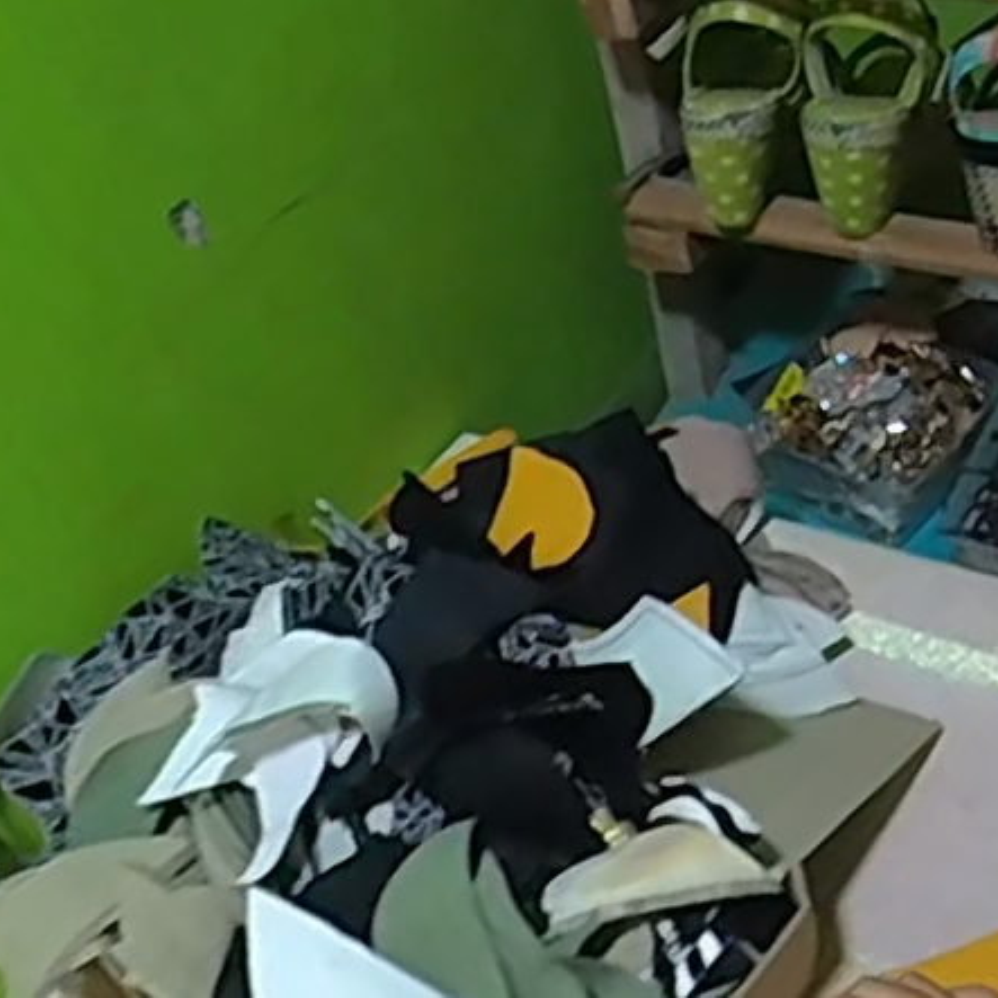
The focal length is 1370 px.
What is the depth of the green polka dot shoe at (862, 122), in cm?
86.0
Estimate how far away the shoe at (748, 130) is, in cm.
88.6
